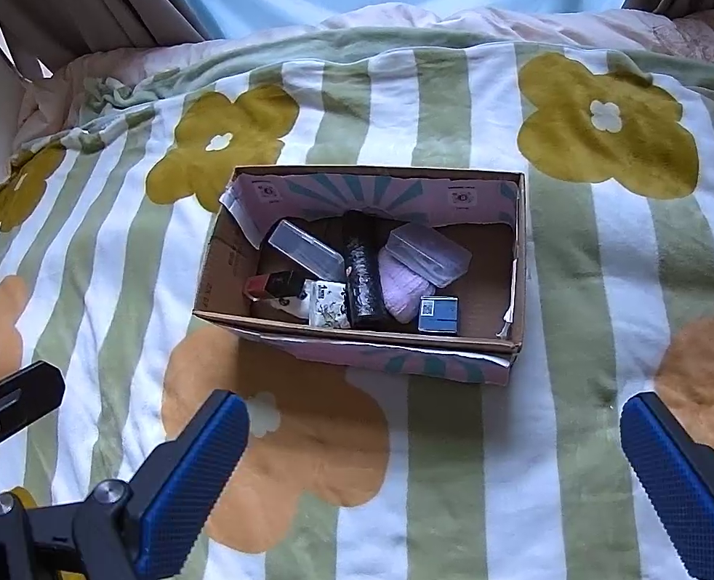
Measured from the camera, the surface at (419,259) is 450 mm away.
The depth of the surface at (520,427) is 389 mm.
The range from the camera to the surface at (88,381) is 506 mm.
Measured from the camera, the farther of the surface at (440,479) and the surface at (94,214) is the surface at (94,214).
